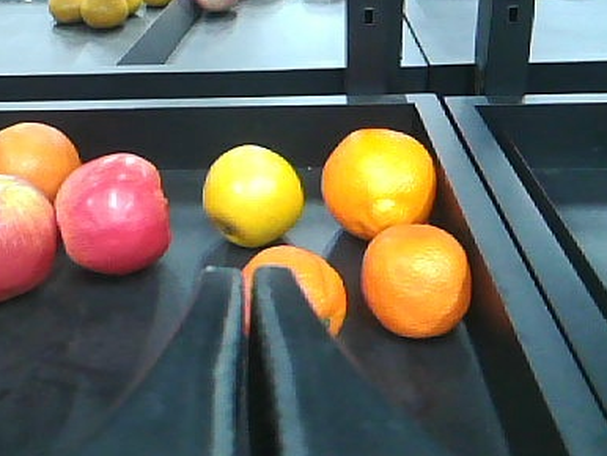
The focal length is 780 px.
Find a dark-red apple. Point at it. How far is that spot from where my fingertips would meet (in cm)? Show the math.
Where the fingertips would meet: at (241, 328), depth ≈ 12.0 cm
Dark-red apple: at (110, 203), depth ≈ 57.3 cm
Ahead = object depth - fingertip depth = 57.3 - 12.0 = 45.3 cm
Right of the fingertips ≈ -9.5 cm
Down from the fingertips ≈ 2.2 cm
Total distance = √(ahead² + right² + down²) = √(45.3² + (-9.5)² + 2.2²) = 46.3 cm
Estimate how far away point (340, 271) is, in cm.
61.0
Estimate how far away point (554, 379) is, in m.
0.402
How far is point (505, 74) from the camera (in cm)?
74.4
